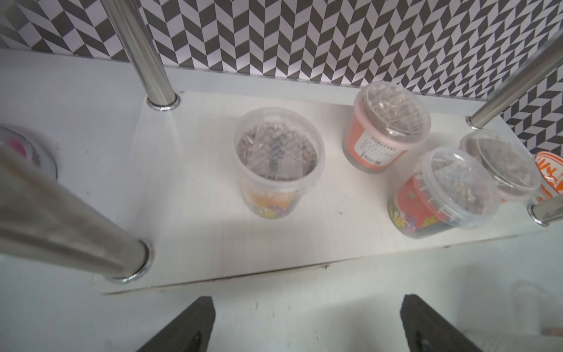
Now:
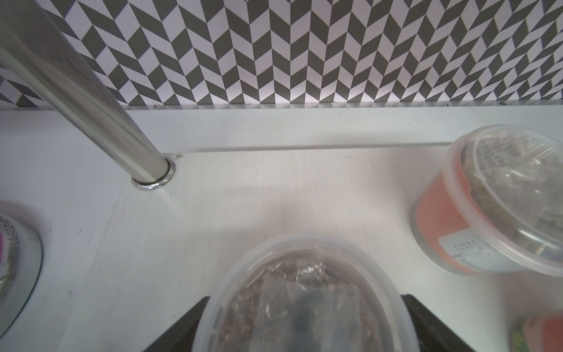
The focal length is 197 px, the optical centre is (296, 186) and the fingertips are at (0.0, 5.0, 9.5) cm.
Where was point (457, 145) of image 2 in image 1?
[360, 92]
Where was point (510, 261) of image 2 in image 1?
[382, 146]
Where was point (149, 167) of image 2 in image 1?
[165, 92]
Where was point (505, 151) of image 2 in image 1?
[384, 95]
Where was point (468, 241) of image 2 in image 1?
[364, 140]
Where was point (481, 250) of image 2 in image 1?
[370, 144]
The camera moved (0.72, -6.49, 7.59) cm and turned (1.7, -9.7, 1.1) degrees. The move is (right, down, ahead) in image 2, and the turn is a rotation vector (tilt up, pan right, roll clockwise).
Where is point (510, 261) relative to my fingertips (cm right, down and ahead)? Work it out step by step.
Match in image 1: (382, 146)
Lens distortion: small, but non-square pixels can throw off triangulation
Depth: about 8.9 cm
Right of the camera: about 9.7 cm
Down from the camera: about 3.1 cm
Offset = (right, down, depth) - fingertips = (9.7, 3.1, 8.9) - (0.0, 5.0, 9.5) = (9.7, -1.9, -0.6) cm
Is that point where the fingertips would close? no
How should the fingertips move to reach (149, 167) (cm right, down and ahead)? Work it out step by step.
Match in image 1: (165, 92)
Lens distortion: small
With the camera's turn undone = (165, 92) rotated by (-1.7, 9.7, -1.1) degrees = (208, 109)
Shift in x = 208 - 149 = 59 px
Pixels from centre = 208 - 296 = -88 px
Depth = (focal length * move right - pixels from centre * move ahead) / shift = (197 * 0.72 - (-88) * 7.59) / 59 = (141.84 - (-667.92)) / 59 = 809.76 / 59 = 13.7 cm
Right of the camera = (x - centre x) * depth / focal length = (149 - 296) * 13.7 / 197 = -10.2 cm
Down from the camera = (y - centre y) * depth / focal length = (167 - 186) * 13.7 / 197 = -1.3 cm
Offset = (right, down, depth) - fingertips = (-10.2, -1.3, 13.7) - (0.0, 5.0, 9.5) = (-10.2, -6.3, 4.2) cm
Is that point where the fingertips would close? no
